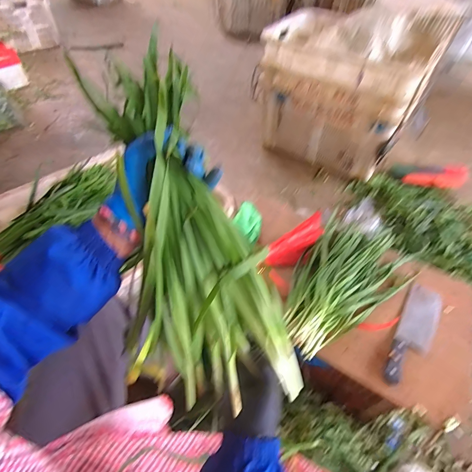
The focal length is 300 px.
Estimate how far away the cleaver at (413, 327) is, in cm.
64.7
